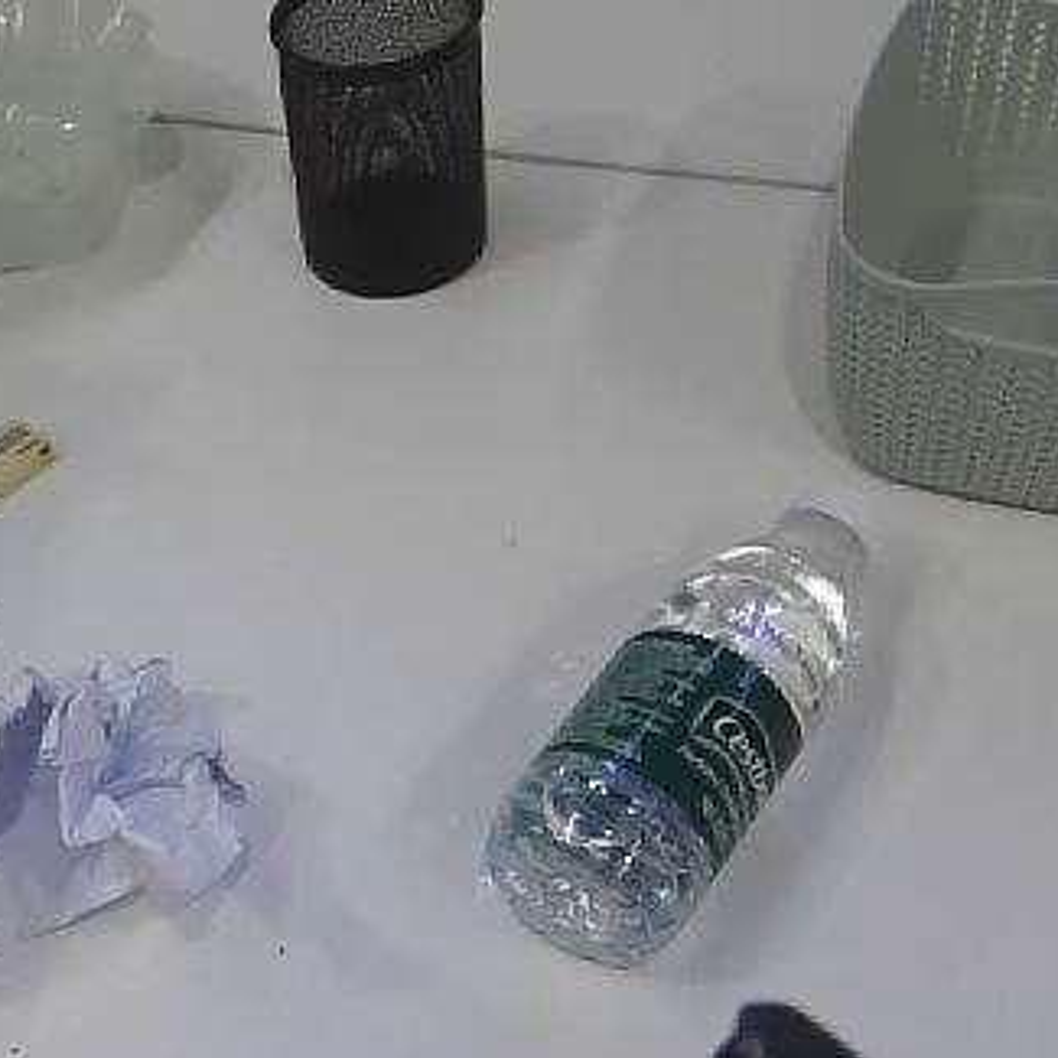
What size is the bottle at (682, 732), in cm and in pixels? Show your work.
Physical size ≈ 15.9 cm
Opposite edges: (547, 935), (827, 515)
Size in the image = √((827 − 547)² + (935 − 515)²) = 505 px
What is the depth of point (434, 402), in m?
0.625
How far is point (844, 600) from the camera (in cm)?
48.6
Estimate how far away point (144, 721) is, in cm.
52.0
